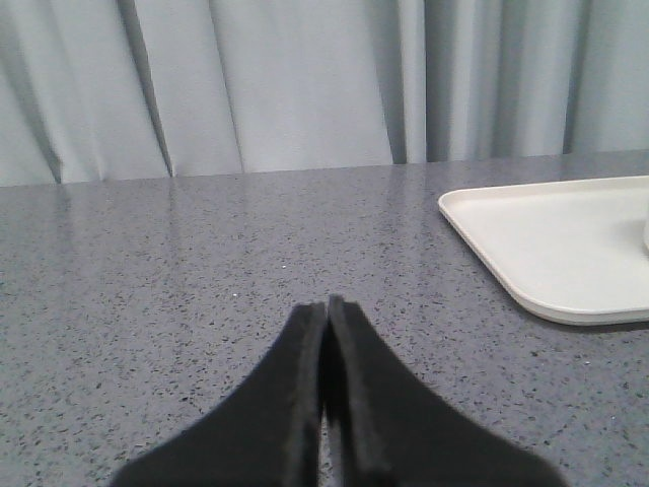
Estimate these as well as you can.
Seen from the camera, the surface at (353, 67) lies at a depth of 55.6 cm.
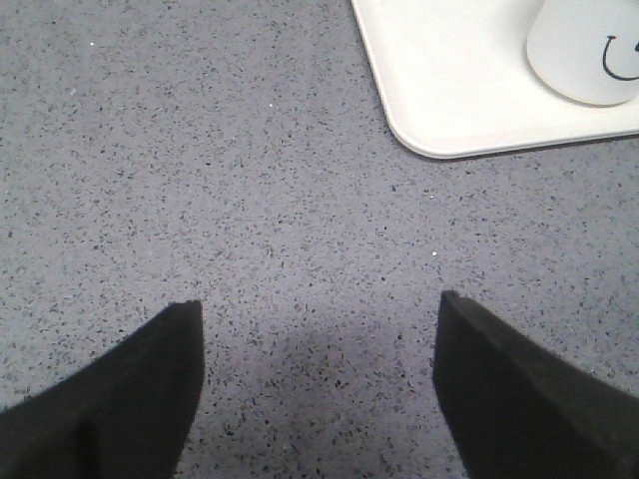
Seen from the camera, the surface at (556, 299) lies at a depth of 27.1 cm.
